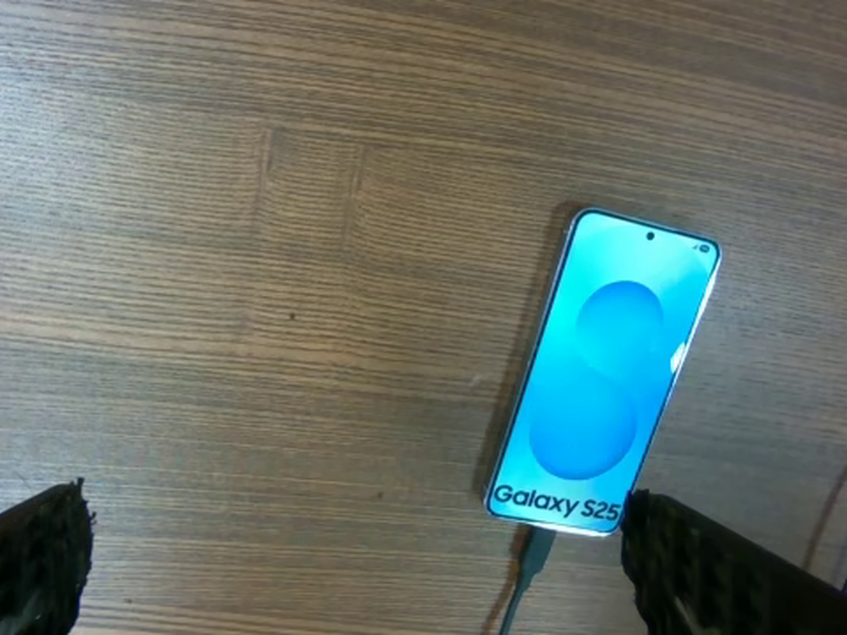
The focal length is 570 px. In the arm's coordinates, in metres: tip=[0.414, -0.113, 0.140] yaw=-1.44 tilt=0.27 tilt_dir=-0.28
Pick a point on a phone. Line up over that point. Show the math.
Phone: pixel (636, 276)
Going straight down, the gripper lands at: (326, 325)
Error right in the image ≈ 0.132 m
Error up in the image ≈ 0.022 m
Image right, in the arm's axes = (cos(yaw), sin(yaw)) = (cos(-1.44), sin(-1.44)) = (0.130, -0.991)
Image up, in the arm's axes = (-sin(yaw), cos(yaw)) = (0.991, 0.130)
Move = error right × image right + error up × image up = 0.132 × (0.130, -0.991) + 0.022 × (0.991, 0.130) = (0.039, -0.128) m
Goal = tip + move = (0.414, -0.113) + (0.039, -0.128) = (0.453, -0.241) m
Distance to move = √(0.039² + (-0.128)²) = 0.134 m
Lined up to begin with (within 0.02 m)? 0.134 ≥ 0.02, so no
